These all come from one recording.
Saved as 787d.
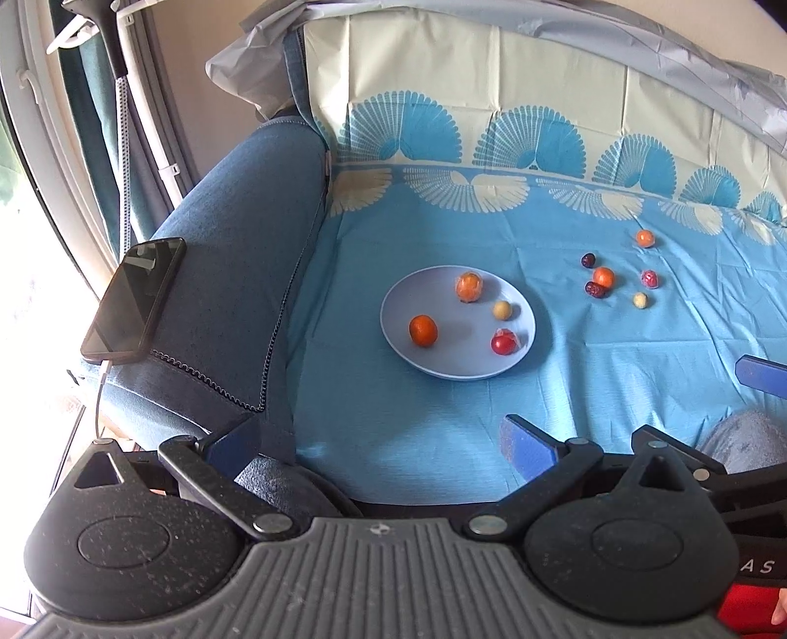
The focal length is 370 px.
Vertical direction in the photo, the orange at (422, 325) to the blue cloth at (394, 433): down.
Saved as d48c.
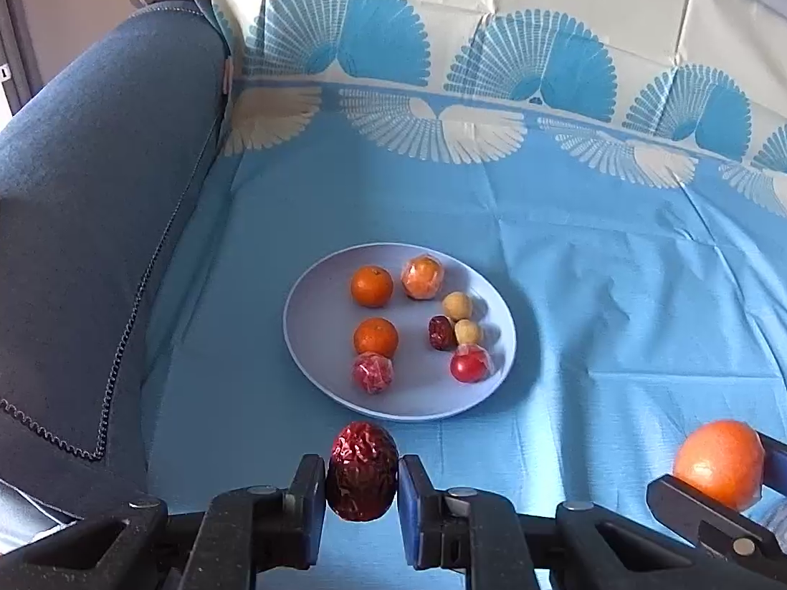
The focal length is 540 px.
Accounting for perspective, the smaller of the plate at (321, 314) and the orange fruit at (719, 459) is the orange fruit.
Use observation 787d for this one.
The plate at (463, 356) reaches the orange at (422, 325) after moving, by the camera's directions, 4.8 cm left, 3.6 cm up and 0.1 cm forward.
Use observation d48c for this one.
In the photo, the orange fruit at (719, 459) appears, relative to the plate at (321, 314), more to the right.
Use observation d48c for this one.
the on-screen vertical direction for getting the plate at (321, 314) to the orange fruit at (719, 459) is down
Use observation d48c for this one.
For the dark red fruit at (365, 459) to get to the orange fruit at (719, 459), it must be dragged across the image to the right.
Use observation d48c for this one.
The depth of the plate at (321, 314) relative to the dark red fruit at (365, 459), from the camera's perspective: farther.
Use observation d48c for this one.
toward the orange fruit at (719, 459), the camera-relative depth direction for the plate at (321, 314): closer
